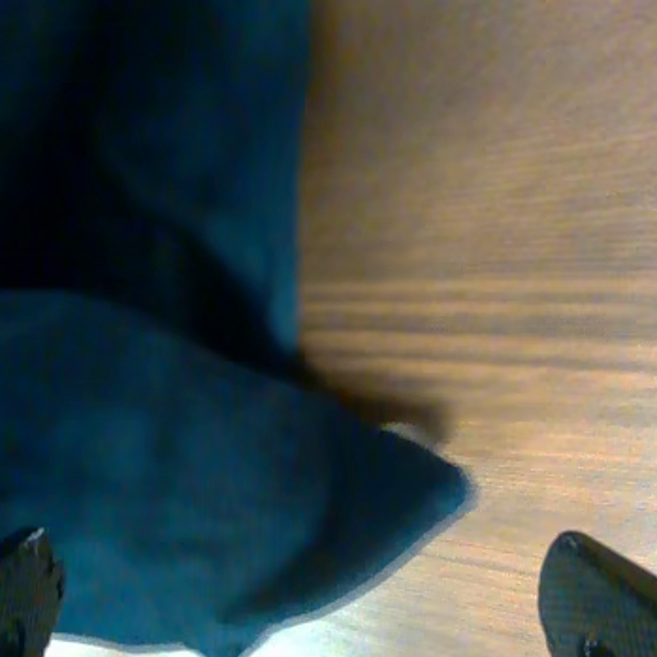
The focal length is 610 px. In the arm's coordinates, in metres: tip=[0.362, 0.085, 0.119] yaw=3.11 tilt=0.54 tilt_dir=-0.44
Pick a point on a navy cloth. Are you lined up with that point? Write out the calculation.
Navy cloth: pixel (10, 424)
Spot straight below the gripper: (485, 368)
Gap right in the image ≈ -0.102 m
Gap up in the image ≈ -0.005 m
Image right, in the arm's axes = (cos(yaw), sin(yaw)) = (cos(3.11), sin(3.11)) = (-1.000, 0.032)
Image up, in the arm's axes = (-sin(yaw), cos(yaw)) = (-0.032, -1.000)
Move = gap right * image right + gap up * image up = -0.102 * (-1.000, 0.032) + (-0.005) * (-0.032, -1.000) = (0.102, 0.002) m
Target = tip + move = (0.362, 0.085) + (0.102, 0.002) = (0.464, 0.087) m
Distance to move = sqrt(0.102^2 + 0.002^2) = 0.102 m
Lined up (within 0.02 m)? 0.102 >= 0.02, so no
